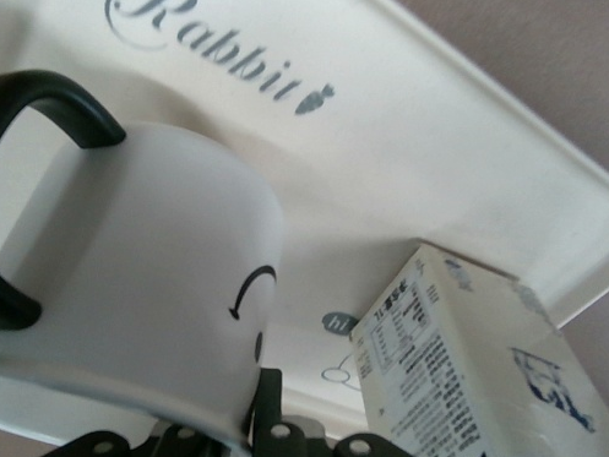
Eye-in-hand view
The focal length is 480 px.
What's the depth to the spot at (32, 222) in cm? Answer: Somewhere near 11.9 cm.
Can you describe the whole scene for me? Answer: A white mug with a black handle and black markings sits next to a pale printed carton on a white tray. The tray is decorated with the word "Rabbit", a small carrot and a bubble that says "hi". Black gripper parts reach in from the bottom edge, and a plain brownish surface shows beyond the tray.
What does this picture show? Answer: It shows a close, tilted view of a white mug and a printed carton on a white tray, with a black gripper at the mug's rim.
